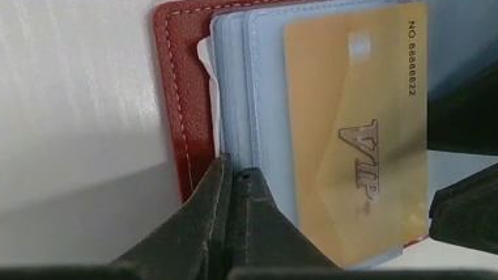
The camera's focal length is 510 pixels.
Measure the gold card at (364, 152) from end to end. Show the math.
Real size ≈ 8.3 cm
Opposite edges: (354, 14), (373, 257)
Apparent size = √((373 - 354)² + (257 - 14)²) = 244 px
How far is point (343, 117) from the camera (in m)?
0.16
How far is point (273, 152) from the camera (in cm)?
15.0
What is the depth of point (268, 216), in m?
0.10
